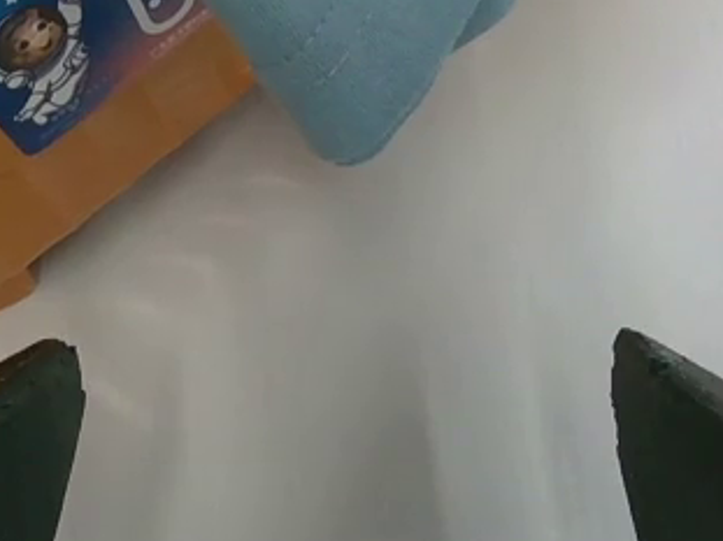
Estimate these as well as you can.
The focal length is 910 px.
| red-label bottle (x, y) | Not in view. |
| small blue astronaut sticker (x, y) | (40,42) |
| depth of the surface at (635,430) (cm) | 14 |
